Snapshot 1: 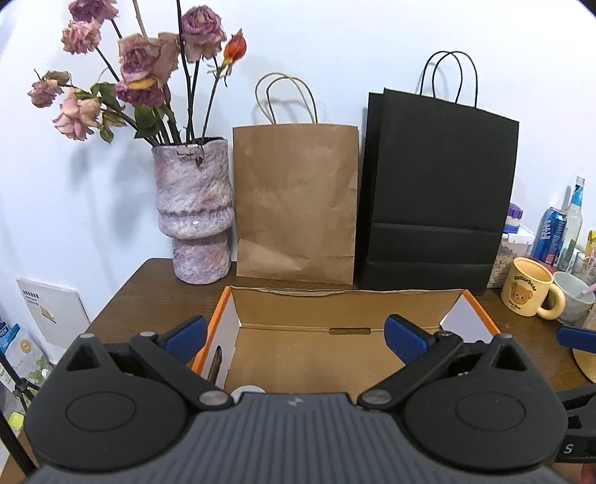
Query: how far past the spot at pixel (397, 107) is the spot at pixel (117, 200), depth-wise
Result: Around 7.3in, I think.
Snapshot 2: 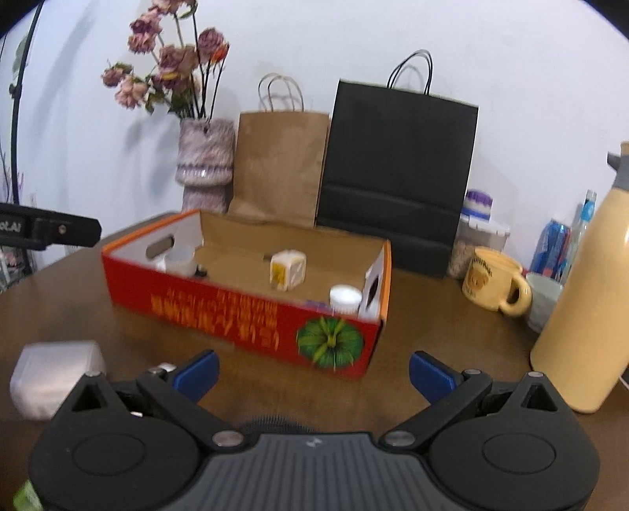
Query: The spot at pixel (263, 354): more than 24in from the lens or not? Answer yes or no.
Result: no
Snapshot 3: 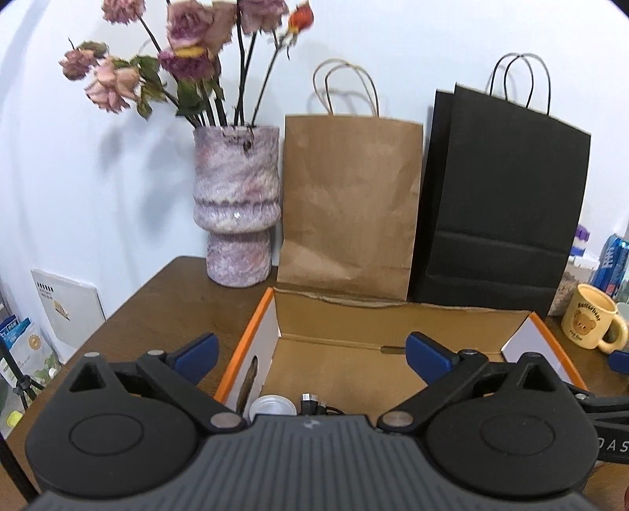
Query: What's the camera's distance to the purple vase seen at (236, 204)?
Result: Estimated at 14.8in.
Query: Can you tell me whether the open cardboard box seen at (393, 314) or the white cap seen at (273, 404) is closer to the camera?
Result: The white cap is the nearer one.
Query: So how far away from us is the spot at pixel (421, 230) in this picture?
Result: 16.7in.
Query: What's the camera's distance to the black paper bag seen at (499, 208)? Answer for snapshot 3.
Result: Roughly 13.2in.
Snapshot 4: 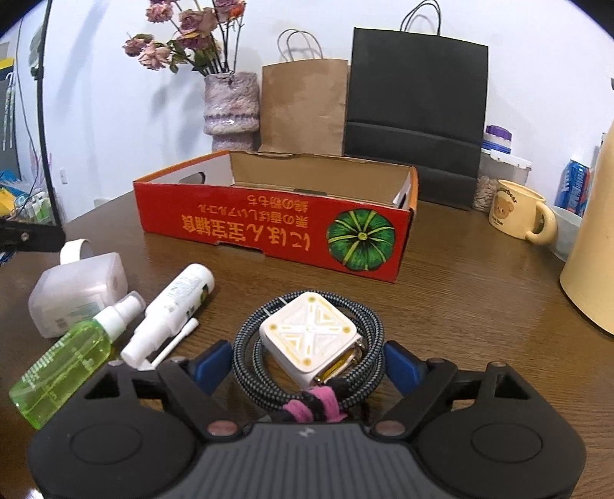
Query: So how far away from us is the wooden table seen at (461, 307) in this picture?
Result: Roughly 8.9in from the viewpoint.
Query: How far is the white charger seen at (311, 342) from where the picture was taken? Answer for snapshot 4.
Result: Close to 5.2in.
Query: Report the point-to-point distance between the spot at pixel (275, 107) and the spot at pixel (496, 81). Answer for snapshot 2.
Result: It comes to 19.4in.
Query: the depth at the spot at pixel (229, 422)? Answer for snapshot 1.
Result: Roughly 2.0in from the viewpoint.
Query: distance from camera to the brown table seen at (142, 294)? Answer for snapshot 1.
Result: It's roughly 16.8in from the lens.
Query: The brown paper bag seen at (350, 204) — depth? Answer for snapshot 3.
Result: It's 16.1in away.
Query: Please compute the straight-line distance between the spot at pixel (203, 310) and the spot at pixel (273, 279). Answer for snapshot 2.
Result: ~5.7in
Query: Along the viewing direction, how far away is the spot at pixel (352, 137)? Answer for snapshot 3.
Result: I'd estimate 15.1in.
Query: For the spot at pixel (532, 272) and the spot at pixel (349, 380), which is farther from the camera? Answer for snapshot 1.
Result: the spot at pixel (532, 272)
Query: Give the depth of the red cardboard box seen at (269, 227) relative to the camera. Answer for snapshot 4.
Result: Looks like 10.4in.
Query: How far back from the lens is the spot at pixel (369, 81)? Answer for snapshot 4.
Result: Looks like 16.3in.
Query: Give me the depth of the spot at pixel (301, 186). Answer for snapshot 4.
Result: Maybe 18.4in.
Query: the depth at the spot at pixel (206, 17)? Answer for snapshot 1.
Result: That's 8.7in.
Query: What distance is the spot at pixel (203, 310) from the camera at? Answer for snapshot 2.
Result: 10.6in from the camera.
